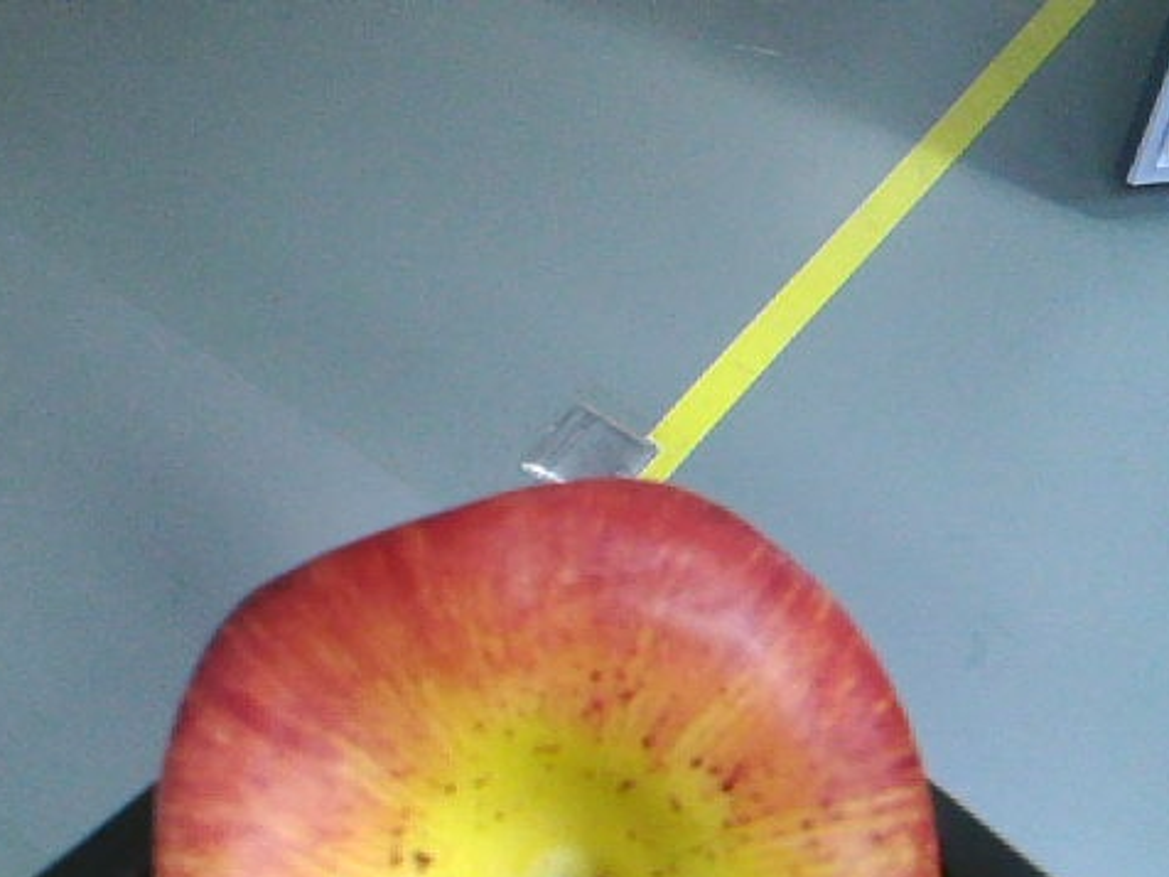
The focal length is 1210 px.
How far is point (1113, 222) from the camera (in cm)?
144.6
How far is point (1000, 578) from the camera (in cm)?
122.4
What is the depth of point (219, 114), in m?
1.778
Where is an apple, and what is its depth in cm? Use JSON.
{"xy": [548, 853], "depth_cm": 9.9}
